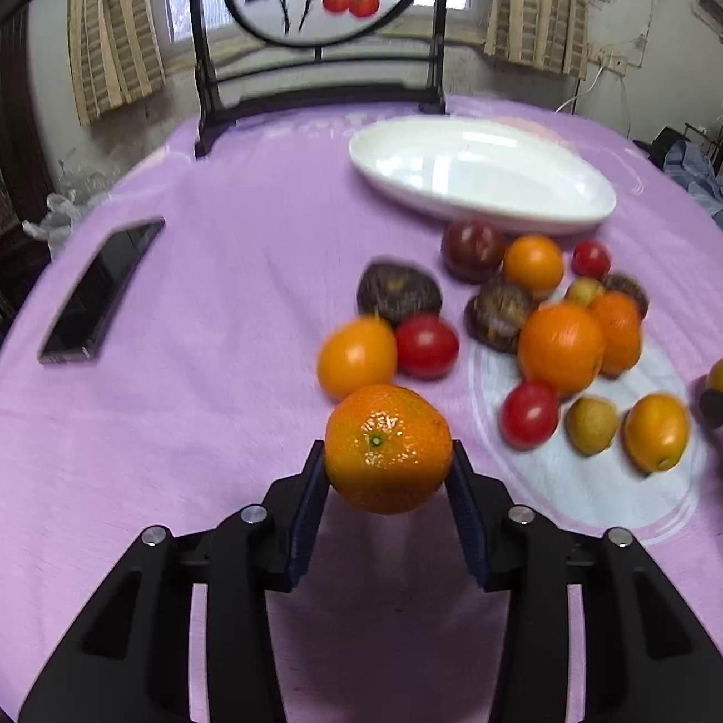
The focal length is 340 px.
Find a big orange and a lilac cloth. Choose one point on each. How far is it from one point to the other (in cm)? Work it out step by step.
Big orange: at (389, 442), depth ≈ 9.6 cm
Lilac cloth: at (201, 402), depth ≈ 15.5 cm
Difference in the image plane ≈ 9.5 cm
Depth difference = 15.5 − 9.6 = 5.9 cm
Total distance = √(difference in the image plane² + depth difference²) = √(9.5² + 5.9²) = 11.2 cm
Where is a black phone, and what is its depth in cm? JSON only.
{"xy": [99, 305], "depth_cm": 18.6}
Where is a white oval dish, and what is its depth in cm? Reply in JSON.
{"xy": [506, 177], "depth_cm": 29.4}
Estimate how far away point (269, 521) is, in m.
0.07
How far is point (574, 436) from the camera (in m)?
0.14
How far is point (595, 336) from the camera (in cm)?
13.6
